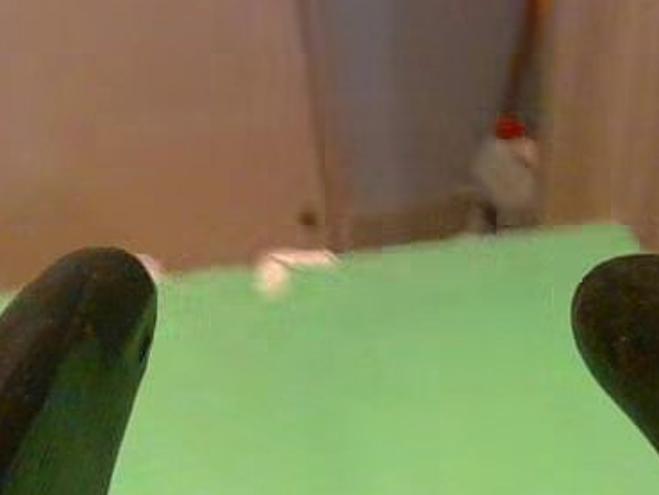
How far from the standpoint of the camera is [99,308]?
0.082 meters

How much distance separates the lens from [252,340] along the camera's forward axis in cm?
41.0

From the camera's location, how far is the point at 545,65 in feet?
2.768

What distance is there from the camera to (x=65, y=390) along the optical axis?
70 millimetres

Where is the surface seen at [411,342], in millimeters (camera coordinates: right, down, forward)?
(44, 51, 391)

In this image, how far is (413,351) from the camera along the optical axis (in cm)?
38.5

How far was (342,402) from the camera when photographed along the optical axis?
14.20 inches

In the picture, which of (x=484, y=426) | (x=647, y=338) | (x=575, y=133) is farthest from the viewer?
(x=575, y=133)

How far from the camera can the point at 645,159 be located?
0.677 m

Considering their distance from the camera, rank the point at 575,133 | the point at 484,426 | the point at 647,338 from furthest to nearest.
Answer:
the point at 575,133
the point at 484,426
the point at 647,338

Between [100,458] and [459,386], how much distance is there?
0.295m

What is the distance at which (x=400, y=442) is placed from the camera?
33.4cm

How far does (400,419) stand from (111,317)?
0.279 meters

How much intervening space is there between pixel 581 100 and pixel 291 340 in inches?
20.68

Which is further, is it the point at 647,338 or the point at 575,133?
the point at 575,133

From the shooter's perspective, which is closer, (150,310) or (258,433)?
(150,310)

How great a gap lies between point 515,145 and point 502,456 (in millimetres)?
754

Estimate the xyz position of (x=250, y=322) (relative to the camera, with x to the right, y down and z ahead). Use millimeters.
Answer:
(-47, 44, 425)

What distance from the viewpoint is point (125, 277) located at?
91mm

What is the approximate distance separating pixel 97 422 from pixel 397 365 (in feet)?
1.010

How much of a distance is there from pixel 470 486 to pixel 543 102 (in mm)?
647

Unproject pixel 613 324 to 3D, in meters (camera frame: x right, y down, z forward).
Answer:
(0.037, 0.010, 0.093)
